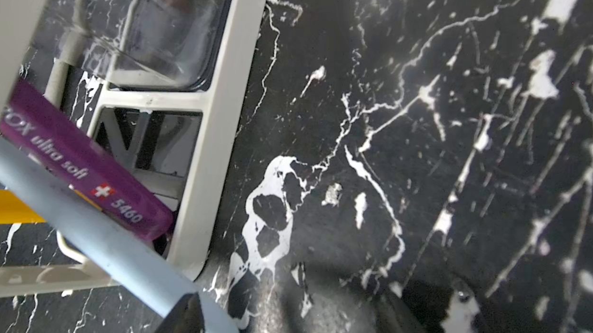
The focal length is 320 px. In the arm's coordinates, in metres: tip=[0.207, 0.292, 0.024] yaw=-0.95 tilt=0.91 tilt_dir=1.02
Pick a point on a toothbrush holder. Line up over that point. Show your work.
Toothbrush holder: pixel (242, 61)
Going straight down, the gripper lands at: (311, 302)
Gap right in the picture ≈ -0.028 m
Gap up in the picture ≈ 0.089 m
Picture right, in the arm's axes = (cos(yaw), sin(yaw)) = (cos(-0.95), sin(-0.95)) = (0.582, -0.813)
Picture up, in the arm's axes = (-sin(yaw), cos(yaw)) = (0.813, 0.582)
Move = gap right × picture right + gap up × picture up = -0.028 × (0.582, -0.813) + 0.089 × (0.813, 0.582) = (0.056, 0.075) m
Target = tip + move = (0.207, 0.292) + (0.056, 0.075) = (0.263, 0.367) m
Length of the move = √(0.056² + 0.075²) = 0.094 m
Lined up to begin with (within 0.02 m)? 0.094 ≥ 0.02, so no
